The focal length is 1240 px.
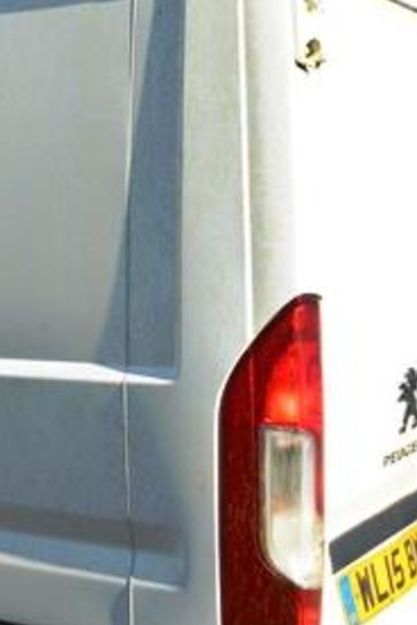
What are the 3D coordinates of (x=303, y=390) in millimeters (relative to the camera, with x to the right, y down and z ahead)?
(167, 139, 2179)

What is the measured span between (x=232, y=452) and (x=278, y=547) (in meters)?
0.19

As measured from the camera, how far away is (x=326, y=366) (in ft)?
7.46

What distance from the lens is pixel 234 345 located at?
213 centimetres

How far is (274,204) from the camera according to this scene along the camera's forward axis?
2.14 metres

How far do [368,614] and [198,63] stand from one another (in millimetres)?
1130

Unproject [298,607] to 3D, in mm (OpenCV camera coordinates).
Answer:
(159, 521, 2170)

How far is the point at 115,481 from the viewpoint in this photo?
7.36ft

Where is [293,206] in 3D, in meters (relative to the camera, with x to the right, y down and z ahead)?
(0.15, -0.18, 2.15)

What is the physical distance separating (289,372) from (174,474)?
27cm

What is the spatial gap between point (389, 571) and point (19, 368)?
885mm

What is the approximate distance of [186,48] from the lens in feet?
7.12

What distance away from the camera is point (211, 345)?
2.15 meters

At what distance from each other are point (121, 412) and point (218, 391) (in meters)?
0.20

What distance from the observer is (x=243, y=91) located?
6.99 feet

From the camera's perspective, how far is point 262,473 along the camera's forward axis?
7.03ft

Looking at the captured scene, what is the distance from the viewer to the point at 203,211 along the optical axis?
84.7 inches

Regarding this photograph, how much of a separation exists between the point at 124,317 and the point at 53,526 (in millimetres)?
431
